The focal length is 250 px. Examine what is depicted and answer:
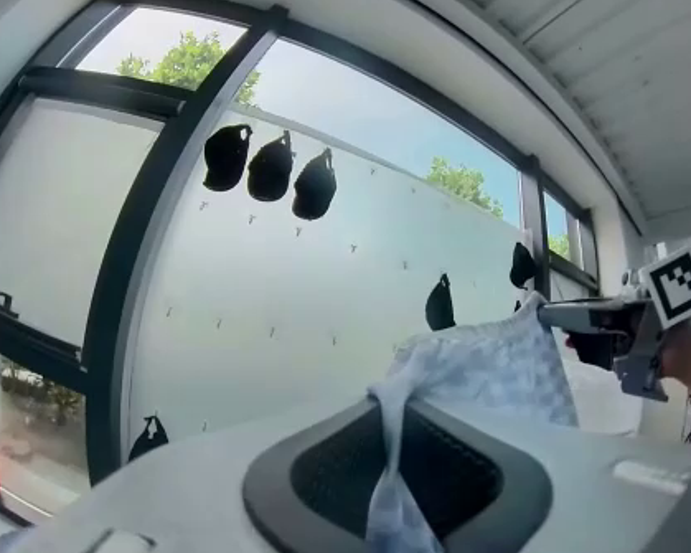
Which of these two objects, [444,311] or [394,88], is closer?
[444,311]

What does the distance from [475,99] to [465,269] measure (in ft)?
3.134

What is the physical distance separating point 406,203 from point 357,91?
588 mm

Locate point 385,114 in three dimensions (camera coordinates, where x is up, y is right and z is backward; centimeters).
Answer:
(74.7, 15.9, -101.8)

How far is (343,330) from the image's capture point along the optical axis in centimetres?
81.1

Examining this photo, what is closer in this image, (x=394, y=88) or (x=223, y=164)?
(x=223, y=164)

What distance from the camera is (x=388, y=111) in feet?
3.372

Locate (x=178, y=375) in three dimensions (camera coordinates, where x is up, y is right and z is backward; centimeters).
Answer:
(-27.7, -48.1, -64.4)

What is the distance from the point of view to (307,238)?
2.693 ft

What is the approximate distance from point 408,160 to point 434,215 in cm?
27.2

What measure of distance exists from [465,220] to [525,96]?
78.0 cm

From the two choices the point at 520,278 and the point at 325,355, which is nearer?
the point at 325,355

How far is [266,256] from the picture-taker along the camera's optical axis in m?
0.772

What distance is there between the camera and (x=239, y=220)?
76.2 cm

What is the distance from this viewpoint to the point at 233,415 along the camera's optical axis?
670 mm

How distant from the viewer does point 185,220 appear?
0.711m

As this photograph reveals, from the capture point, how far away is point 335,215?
33.98 inches

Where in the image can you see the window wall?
[300, 314]
